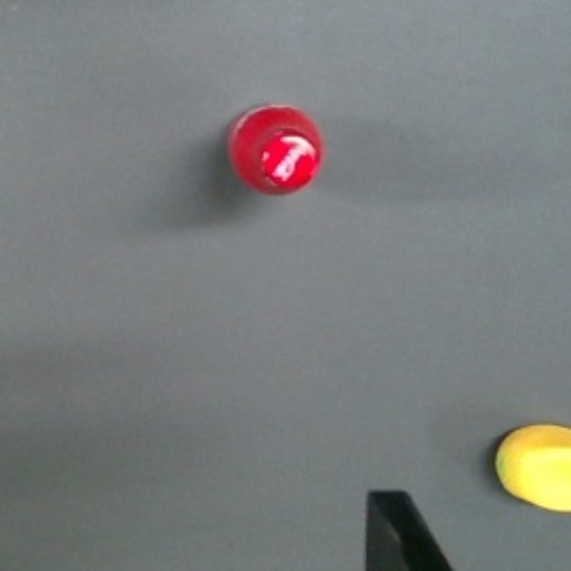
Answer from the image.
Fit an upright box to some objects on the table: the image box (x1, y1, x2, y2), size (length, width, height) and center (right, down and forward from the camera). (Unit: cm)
red bottle: [228, 105, 322, 196], [4.3, 4.2, 18.4], [-1.2, -8.4, 48.2] cm

